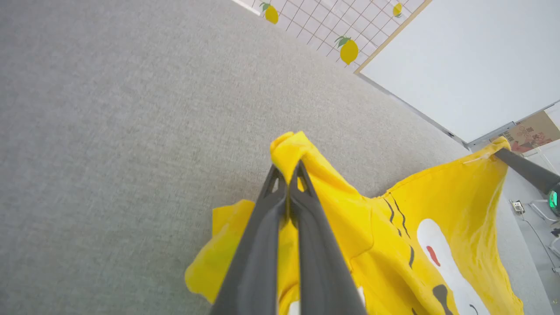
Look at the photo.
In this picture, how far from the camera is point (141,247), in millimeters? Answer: 128 millimetres.
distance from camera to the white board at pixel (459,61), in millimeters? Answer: 1014 millimetres.
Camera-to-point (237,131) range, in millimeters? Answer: 193 millimetres.
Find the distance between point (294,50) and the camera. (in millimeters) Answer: 321 millimetres.
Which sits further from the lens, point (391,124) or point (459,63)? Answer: Point (459,63).
